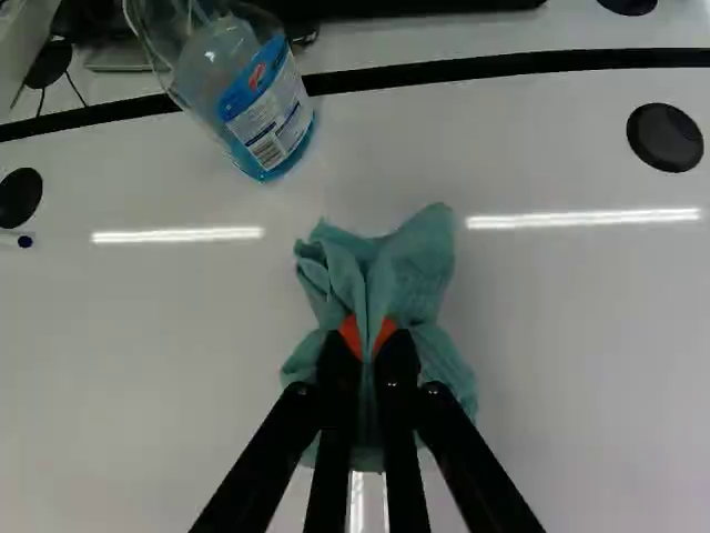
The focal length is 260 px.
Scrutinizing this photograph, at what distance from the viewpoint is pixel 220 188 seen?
32.2 centimetres

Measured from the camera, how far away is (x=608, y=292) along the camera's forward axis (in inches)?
10.58

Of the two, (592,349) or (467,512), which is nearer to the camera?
(467,512)

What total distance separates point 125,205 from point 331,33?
1.131 feet

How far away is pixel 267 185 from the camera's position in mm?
319

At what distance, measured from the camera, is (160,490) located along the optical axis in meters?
0.266

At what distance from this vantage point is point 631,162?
0.290 m

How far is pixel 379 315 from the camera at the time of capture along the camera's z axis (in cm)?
15.3

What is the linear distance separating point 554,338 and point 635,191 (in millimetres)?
190

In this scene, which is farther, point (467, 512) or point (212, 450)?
point (212, 450)

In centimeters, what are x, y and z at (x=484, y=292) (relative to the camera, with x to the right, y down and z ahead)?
(12.6, 1.8, 27.8)

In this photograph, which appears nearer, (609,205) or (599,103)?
(609,205)

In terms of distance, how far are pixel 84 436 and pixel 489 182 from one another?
0.534 metres

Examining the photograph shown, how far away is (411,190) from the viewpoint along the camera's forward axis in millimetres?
304

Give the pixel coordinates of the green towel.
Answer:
(412, 267)

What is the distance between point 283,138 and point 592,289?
35.8 centimetres

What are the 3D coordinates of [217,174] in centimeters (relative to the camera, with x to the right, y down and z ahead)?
(-18.1, -12.4, 32.6)

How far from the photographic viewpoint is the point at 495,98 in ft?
1.037
